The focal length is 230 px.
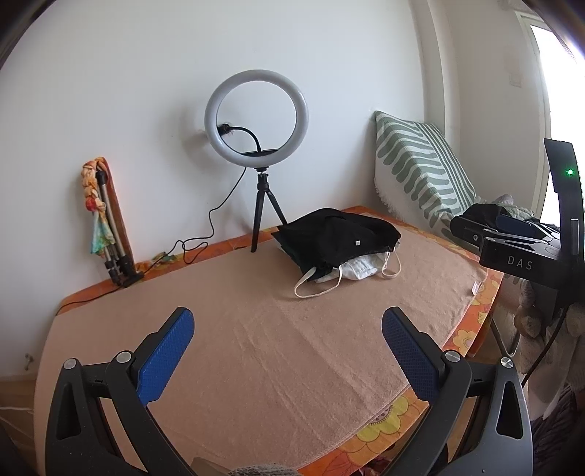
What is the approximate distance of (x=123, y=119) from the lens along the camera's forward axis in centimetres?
38.6

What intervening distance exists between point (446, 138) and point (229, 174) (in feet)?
3.972

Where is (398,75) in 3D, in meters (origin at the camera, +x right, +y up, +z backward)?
(0.536, 0.808, -0.765)

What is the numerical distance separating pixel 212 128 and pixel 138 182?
24.1 cm

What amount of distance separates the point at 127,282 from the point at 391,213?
0.956 meters

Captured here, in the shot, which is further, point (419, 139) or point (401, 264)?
point (419, 139)

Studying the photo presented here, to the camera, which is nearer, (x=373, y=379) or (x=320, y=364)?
(x=373, y=379)

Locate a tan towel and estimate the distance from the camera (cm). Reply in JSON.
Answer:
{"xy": [274, 330], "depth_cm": 35.6}

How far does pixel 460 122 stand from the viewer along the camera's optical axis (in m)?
1.010

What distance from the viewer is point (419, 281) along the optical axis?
435mm

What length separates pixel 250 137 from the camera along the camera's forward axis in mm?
589

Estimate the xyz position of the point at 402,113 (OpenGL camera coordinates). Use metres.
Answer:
(0.562, 0.630, -0.866)

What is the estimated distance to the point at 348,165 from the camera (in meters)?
0.815

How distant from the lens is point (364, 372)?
267 millimetres

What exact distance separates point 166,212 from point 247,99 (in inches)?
15.31

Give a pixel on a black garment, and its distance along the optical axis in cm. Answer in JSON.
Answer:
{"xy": [338, 234], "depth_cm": 48.5}

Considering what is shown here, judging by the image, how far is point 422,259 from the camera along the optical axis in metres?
0.510

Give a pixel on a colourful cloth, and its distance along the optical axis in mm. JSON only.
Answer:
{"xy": [103, 222], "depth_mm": 403}

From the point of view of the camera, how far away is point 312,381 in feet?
0.866

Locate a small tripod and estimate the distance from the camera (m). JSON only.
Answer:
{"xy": [261, 190], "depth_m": 0.583}

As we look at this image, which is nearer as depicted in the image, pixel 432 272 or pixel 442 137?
pixel 432 272
